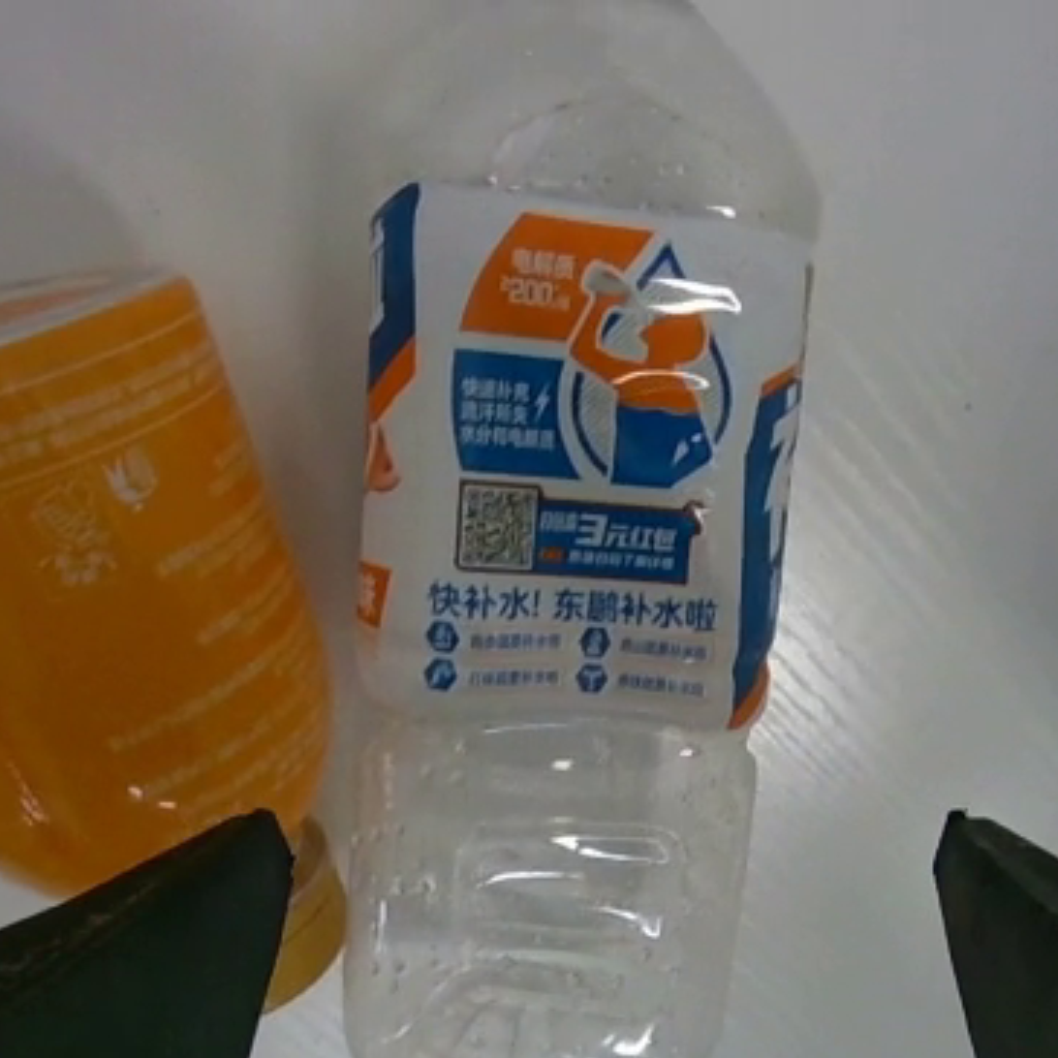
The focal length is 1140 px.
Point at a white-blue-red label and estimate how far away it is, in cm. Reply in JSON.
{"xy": [585, 370], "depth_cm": 15.0}
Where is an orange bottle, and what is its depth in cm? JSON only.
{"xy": [4, 492], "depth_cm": 13.4}
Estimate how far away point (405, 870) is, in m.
0.169
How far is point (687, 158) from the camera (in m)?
0.148
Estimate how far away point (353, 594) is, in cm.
21.1
